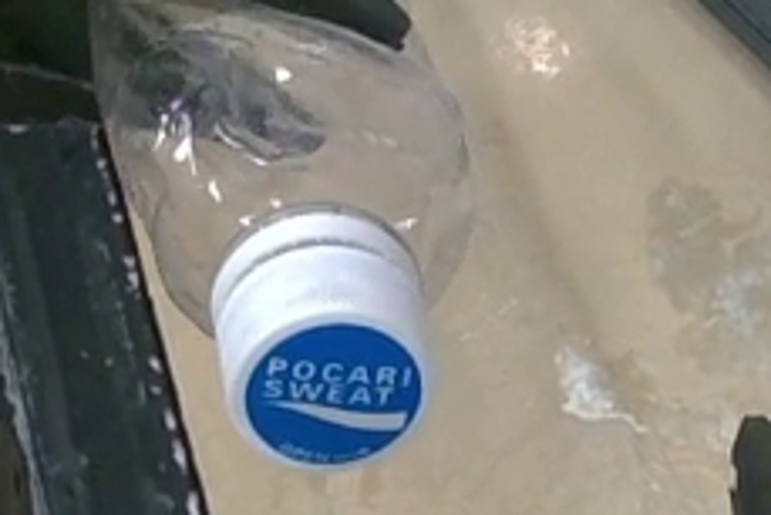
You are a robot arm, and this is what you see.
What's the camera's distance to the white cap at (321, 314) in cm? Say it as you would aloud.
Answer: Seventeen centimetres
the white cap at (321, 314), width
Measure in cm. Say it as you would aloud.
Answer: Three centimetres
